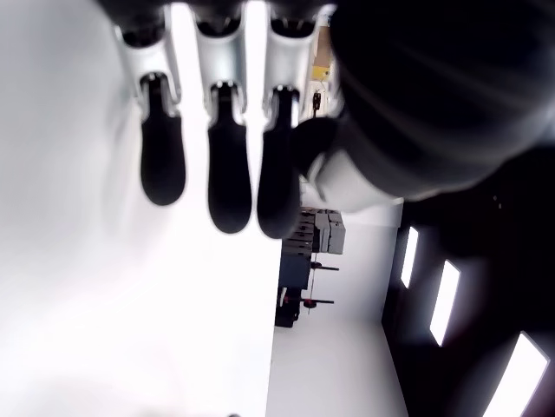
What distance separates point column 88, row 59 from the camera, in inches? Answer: about 3.1 in
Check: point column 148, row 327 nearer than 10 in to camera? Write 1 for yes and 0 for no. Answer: 1
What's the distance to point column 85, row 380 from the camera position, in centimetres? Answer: about 9.3 cm
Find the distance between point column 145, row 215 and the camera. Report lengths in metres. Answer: about 0.129 m
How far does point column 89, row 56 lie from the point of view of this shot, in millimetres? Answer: about 79 mm
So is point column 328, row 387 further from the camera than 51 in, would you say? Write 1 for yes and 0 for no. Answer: 1
